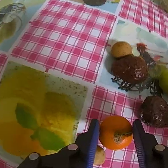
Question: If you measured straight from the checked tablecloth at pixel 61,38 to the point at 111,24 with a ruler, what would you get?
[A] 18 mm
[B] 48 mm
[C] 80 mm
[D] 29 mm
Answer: [C]

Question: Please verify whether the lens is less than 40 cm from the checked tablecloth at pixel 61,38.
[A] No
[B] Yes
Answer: [B]

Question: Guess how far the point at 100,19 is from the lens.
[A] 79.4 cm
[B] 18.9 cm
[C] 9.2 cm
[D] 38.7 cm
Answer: [B]

